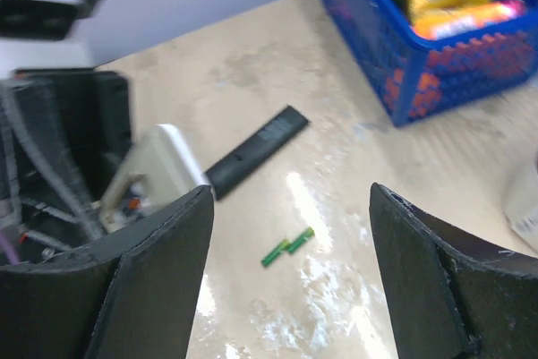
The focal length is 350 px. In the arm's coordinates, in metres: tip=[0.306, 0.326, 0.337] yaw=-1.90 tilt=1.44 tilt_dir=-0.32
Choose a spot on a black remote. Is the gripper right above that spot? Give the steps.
Black remote: at (235, 166)
Spot straight below the gripper: (315, 307)
Error right in the picture ≈ -0.105 m
Error up in the picture ≈ 0.181 m
Picture right, in the arm's axes = (cos(yaw), sin(yaw)) = (cos(-1.90), sin(-1.90)) = (-0.323, -0.946)
Picture up, in the arm's axes = (-sin(yaw), cos(yaw)) = (0.946, -0.323)
Move = error right · picture right + error up · picture up = -0.105 · (-0.323, -0.946) + 0.181 · (0.946, -0.323) = (0.205, 0.041) m
Goal = tip + move = (0.306, 0.326) + (0.205, 0.041) = (0.511, 0.367) m
Distance to move = √(0.205² + 0.041²) = 0.209 m
Lined up (within 0.02 m)? 0.209 ≥ 0.02, so no
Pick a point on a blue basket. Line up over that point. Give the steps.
Blue basket: at (421, 77)
Spot straight below the gripper: (315, 307)
Error right in the picture ≈ 0.133 m
Error up in the picture ≈ 0.222 m
Picture right, in the arm's axes = (cos(yaw), sin(yaw)) = (cos(-1.90), sin(-1.90)) = (-0.323, -0.946)
Picture up, in the arm's axes = (-sin(yaw), cos(yaw)) = (0.946, -0.323)
Move = error right · picture right + error up · picture up = 0.133 · (-0.323, -0.946) + 0.222 · (0.946, -0.323) = (0.167, -0.198) m
Goal = tip + move = (0.306, 0.326) + (0.167, -0.198) = (0.473, 0.128) m
Distance to move = √(0.167² + (-0.198)²) = 0.259 m
Lined up already (within 0.02 m)? 0.259 ≥ 0.02, so no
